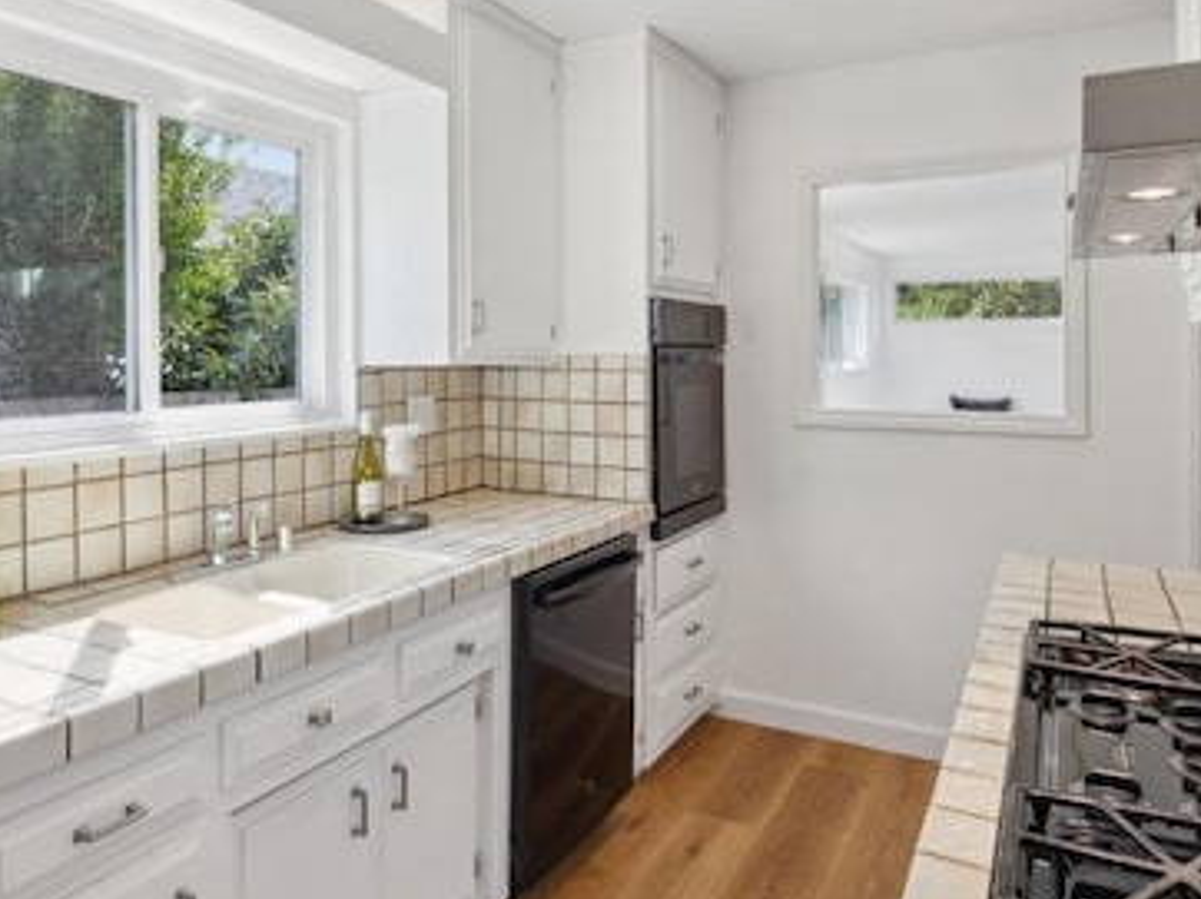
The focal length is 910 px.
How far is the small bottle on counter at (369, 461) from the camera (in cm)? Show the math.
Endpoints: (366, 411), (366, 524)
True size ≈ 29.9 cm
Size in the image = 524 - 411 = 113 px
Distance from the camera = focal length · true size / size in the image = 910 · 29.9 / 113 = 240.8 cm
